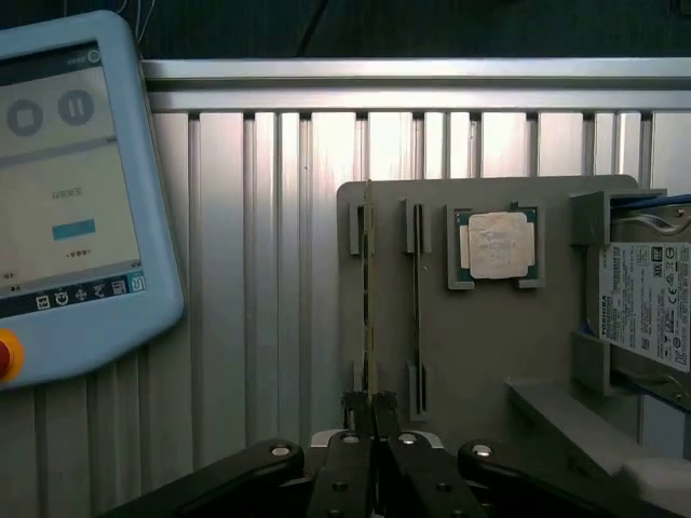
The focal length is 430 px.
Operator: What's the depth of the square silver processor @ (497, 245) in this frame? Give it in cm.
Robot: 27.9 centimetres.
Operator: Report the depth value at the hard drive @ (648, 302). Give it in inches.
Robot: 8.8 inches.
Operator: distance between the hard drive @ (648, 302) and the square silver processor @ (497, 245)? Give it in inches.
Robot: 3.5 inches.
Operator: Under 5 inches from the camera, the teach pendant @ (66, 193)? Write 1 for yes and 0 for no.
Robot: 0
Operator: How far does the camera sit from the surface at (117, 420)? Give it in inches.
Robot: 12.3 inches.
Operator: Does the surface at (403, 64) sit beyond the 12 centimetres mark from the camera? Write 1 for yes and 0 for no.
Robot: 1
